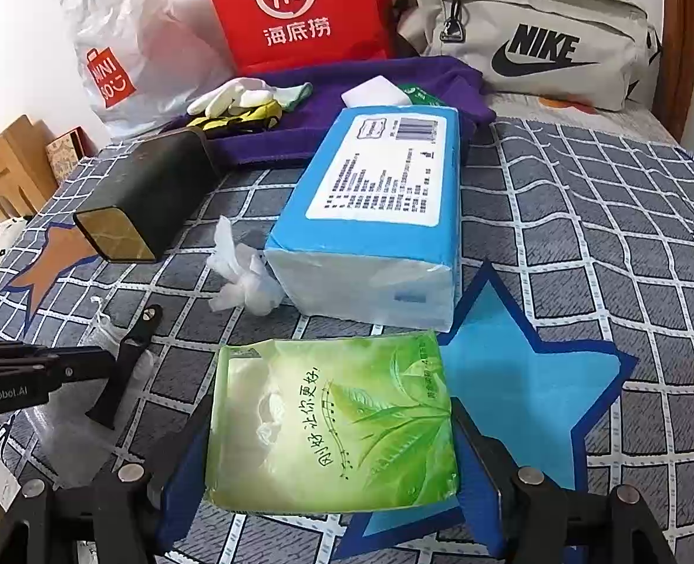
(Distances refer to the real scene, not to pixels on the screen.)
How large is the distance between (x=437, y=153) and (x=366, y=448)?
0.534ft

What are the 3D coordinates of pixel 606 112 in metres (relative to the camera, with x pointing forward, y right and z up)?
(0.349, 0.345, 0.232)

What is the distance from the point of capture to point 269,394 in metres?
0.101

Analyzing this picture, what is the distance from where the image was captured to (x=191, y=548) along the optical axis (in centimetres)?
12.5

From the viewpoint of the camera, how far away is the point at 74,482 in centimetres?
14.7

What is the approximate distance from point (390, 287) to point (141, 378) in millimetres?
160

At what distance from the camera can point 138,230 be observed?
239 mm

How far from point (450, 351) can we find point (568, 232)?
11.7cm

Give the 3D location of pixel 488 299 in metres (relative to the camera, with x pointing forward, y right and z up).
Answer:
(0.193, 0.080, -0.009)

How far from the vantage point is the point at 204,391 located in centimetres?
18.0

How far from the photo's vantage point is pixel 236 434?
9.3cm

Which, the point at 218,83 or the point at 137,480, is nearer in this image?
the point at 137,480

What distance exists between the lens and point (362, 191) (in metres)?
0.180

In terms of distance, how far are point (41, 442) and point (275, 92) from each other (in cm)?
47.1

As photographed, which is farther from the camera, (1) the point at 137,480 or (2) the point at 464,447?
(2) the point at 464,447

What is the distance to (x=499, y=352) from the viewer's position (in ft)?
0.561

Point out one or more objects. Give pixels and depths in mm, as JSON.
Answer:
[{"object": "green pack", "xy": [330, 426], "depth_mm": 96}]

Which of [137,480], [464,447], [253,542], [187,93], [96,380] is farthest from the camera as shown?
[187,93]
